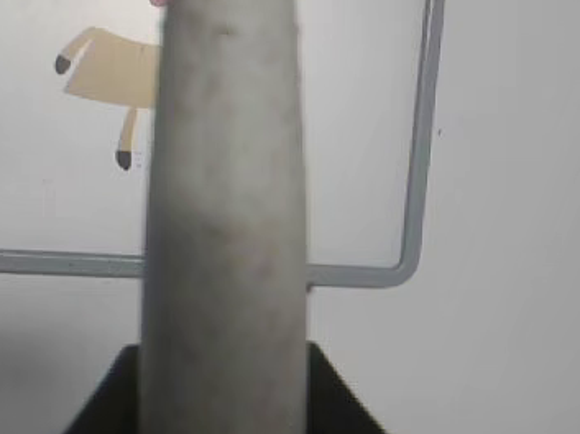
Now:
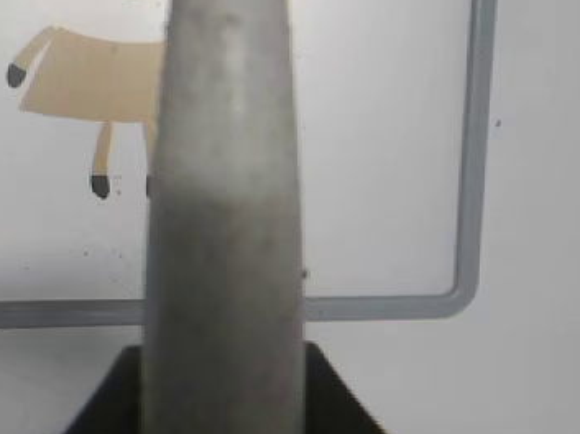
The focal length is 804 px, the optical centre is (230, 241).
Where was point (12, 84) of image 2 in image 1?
[59, 71]
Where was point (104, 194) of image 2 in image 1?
[126, 167]
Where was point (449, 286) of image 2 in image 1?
[395, 261]
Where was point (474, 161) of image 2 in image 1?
[421, 160]
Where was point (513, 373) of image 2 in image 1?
[445, 336]
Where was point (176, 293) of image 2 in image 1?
moved
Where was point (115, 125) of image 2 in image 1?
[140, 111]
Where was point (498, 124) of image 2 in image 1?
[441, 132]
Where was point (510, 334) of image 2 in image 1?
[444, 303]
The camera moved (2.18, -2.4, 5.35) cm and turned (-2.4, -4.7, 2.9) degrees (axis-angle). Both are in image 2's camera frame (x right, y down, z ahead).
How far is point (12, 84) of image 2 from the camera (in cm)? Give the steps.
Match in image 1: (59, 71)
Lens distortion: small
Without the rotation = (59, 71) rotated by (2.4, 4.7, -2.9) degrees = (116, 45)
Parallax in x = 116 - 12 = 104 px
Pixels from centre = 116 - 230 = -114 px
Depth = (focal length * move right - pixels from centre * move ahead) / parallax = (804 * 2.18 - (-114) * 5.35) / 104 = (1752.72 - (-609.9)) / 104 = 2362.62 / 104 = 22.7 cm
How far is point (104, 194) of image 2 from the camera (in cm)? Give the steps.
Match in image 1: (126, 167)
Lens distortion: small
Without the rotation = (126, 167) rotated by (2.4, 4.7, -2.9) degrees = (188, 137)
Parallax in x = 188 - 104 = 84 px
Pixels from centre = 188 - 230 = -42 px
Depth = (focal length * move right - pixels from centre * move ahead) / parallax = (804 * 2.18 - (-42) * 5.35) / 84 = (1752.72 - (-224.7)) / 84 = 1977.42 / 84 = 23.5 cm
